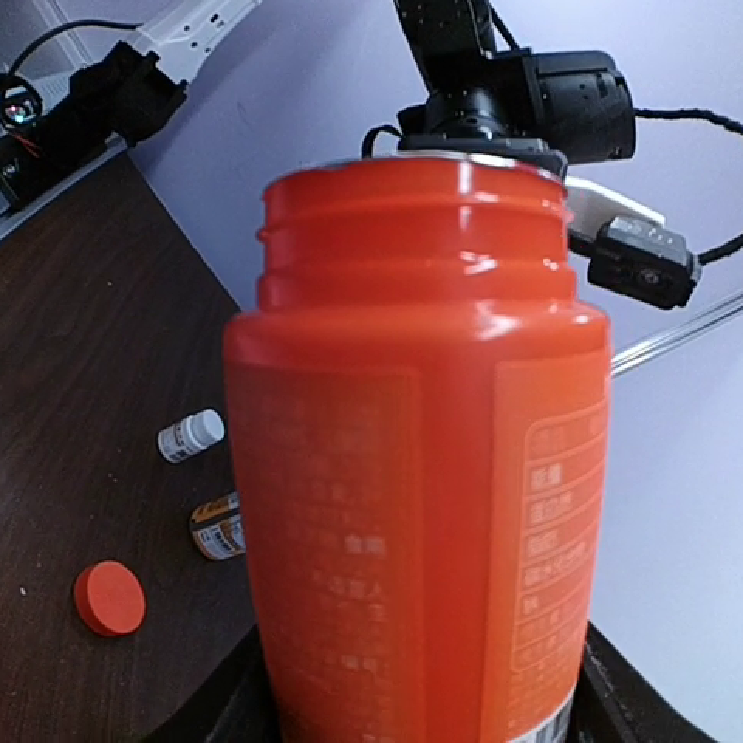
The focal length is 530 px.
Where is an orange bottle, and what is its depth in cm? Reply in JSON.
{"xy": [418, 364], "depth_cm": 5.0}
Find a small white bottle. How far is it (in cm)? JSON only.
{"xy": [198, 432], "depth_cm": 42.7}
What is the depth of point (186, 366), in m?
0.535
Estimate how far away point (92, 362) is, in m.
0.391
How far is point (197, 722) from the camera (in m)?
0.057
